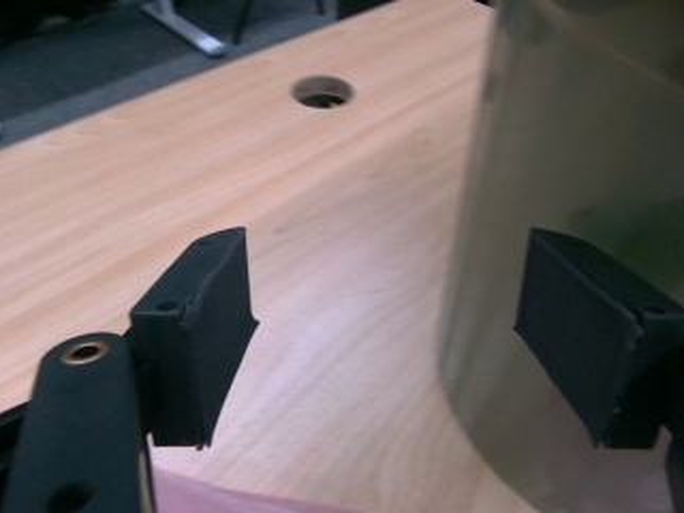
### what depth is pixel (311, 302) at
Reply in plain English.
Pixel (311, 302) lies at roughly 24.2 centimetres from the camera.

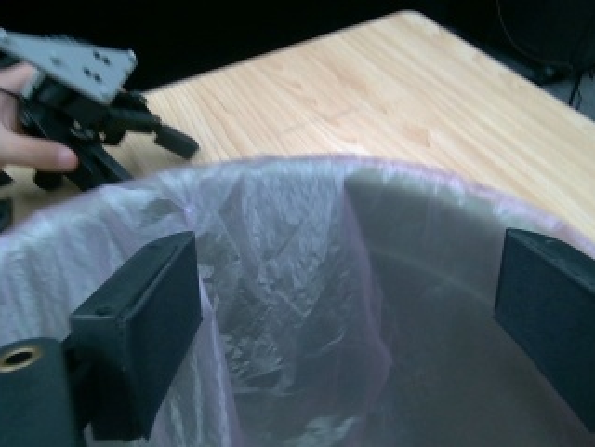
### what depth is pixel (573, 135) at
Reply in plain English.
Pixel (573, 135) lies at roughly 42.2 centimetres from the camera.

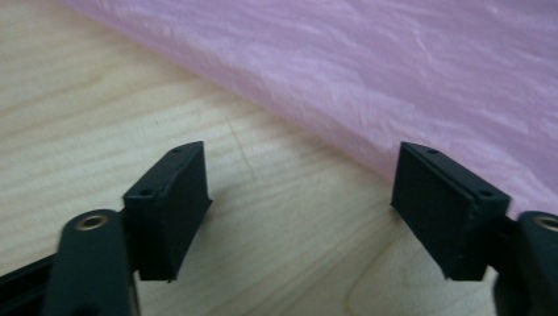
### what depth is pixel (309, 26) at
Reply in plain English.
Pixel (309, 26) lies at roughly 16.9 centimetres from the camera.

